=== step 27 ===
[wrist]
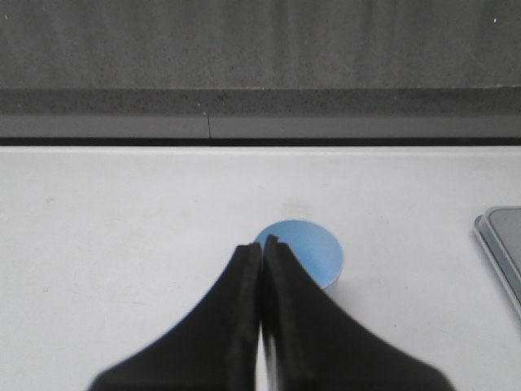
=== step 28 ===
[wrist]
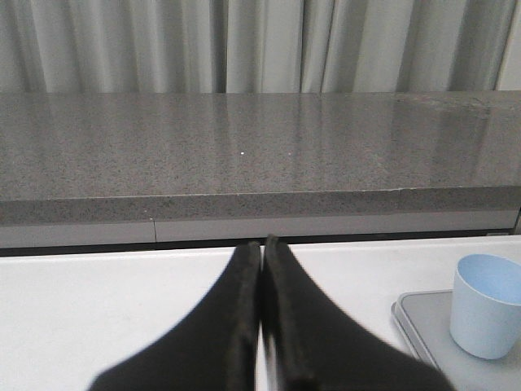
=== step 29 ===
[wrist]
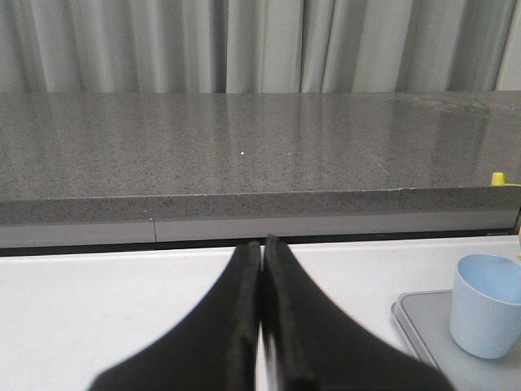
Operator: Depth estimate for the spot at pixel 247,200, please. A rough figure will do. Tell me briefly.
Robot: Close to 59cm.
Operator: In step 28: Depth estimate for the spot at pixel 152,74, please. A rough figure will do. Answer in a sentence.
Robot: The spot at pixel 152,74 sits about 112cm away.
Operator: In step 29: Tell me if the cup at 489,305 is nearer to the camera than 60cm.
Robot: yes
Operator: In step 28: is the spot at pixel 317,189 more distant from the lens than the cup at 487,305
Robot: yes
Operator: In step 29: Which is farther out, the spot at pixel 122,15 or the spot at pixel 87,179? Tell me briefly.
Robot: The spot at pixel 122,15.
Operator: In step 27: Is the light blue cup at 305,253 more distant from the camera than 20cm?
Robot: yes
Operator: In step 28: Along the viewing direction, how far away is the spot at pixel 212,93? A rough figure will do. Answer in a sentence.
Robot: The depth is 114cm.
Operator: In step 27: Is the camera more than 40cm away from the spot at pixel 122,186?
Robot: yes
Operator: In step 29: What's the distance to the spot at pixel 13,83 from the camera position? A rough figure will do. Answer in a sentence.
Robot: The spot at pixel 13,83 sits about 111cm away.
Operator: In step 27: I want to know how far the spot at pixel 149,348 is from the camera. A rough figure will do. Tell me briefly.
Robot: 7cm or so.
